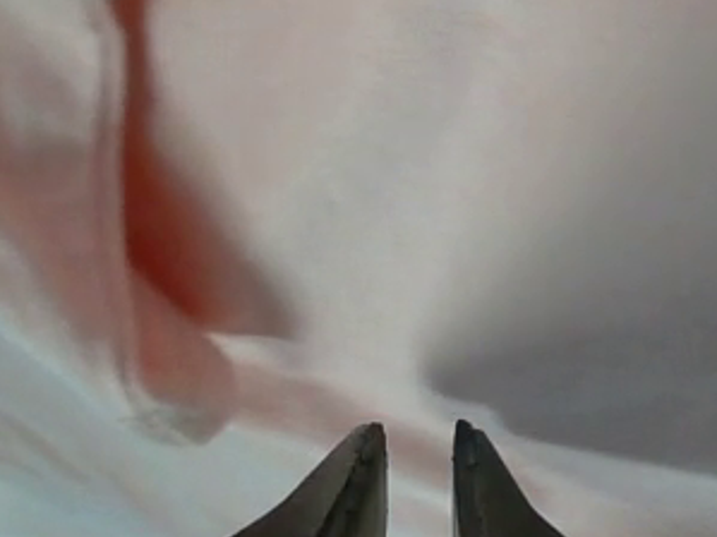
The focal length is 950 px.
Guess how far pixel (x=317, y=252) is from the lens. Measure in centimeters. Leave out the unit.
14.7
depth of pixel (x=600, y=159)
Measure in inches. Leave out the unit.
4.2
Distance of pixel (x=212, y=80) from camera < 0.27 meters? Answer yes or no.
Yes.
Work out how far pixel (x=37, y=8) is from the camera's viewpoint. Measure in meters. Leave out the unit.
0.132
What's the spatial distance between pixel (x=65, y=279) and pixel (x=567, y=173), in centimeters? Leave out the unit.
8.0
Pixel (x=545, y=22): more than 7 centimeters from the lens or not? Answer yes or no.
Yes.
